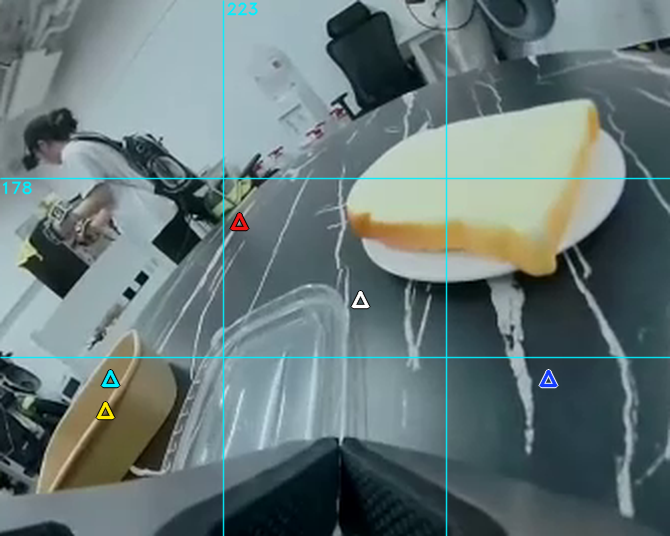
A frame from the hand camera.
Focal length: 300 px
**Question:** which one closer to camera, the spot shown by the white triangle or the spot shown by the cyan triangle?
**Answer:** the spot shown by the white triangle

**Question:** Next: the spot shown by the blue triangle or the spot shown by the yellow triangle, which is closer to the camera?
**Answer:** the spot shown by the blue triangle

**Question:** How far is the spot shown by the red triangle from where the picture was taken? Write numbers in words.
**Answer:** forty-six centimetres

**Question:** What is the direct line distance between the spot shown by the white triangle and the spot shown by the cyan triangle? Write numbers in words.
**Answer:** twenty-six centimetres

